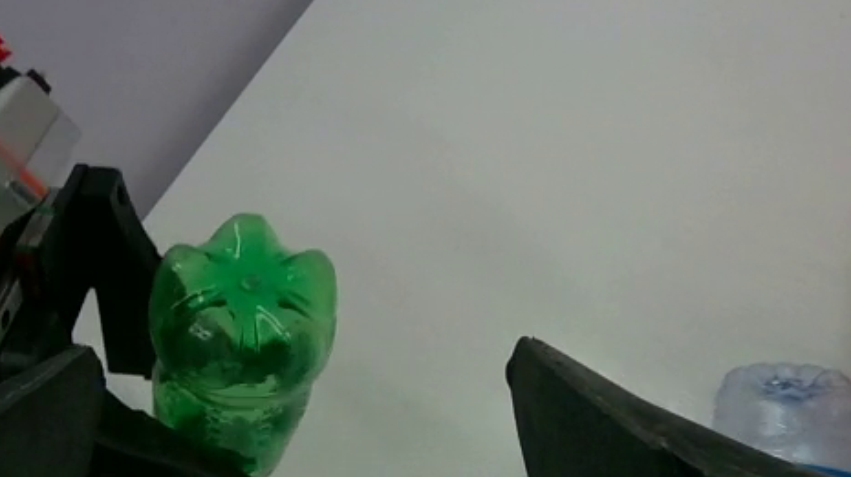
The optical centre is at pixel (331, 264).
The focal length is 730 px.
<question>Measured from the camera, what are the coordinates of the green plastic bottle along x right, y down, z forward? Please use m.</question>
<answer>(-0.027, 0.013, 0.220)</answer>
